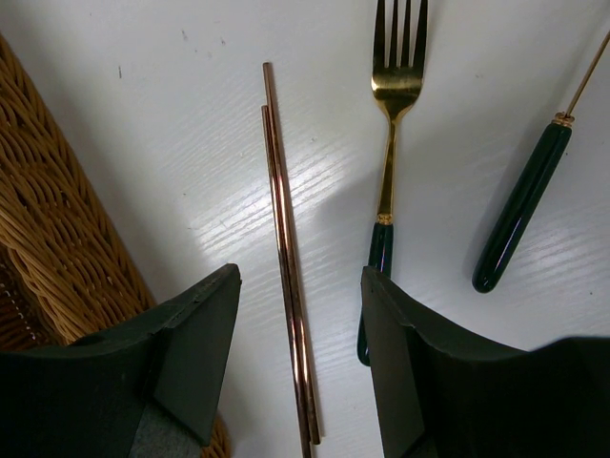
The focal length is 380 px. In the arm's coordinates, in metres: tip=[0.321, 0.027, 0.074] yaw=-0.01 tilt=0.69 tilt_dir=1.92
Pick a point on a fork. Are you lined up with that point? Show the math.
Fork: pixel (396, 81)
Where the gripper would land, going straight down: (333, 236)
Offset right in the image ≈ 0.030 m
Offset up in the image ≈ 0.079 m
Image right, in the arm's axes = (cos(yaw), sin(yaw)) = (cos(-0.01), sin(-0.01)) = (1.000, -0.010)
Image up, in the arm's axes = (-sin(yaw), cos(yaw)) = (0.010, 1.000)
Move = offset right * image right + offset up * image up = 0.030 * (1.000, -0.010) + 0.079 * (0.010, 1.000) = (0.031, 0.079) m
Target = tip + move = (0.321, 0.027) + (0.031, 0.079) = (0.352, 0.106) m
Distance to move = sqrt(0.031^2 + 0.079^2) = 0.085 m
Lined up (within 0.02 m)? 0.085 >= 0.02, so no
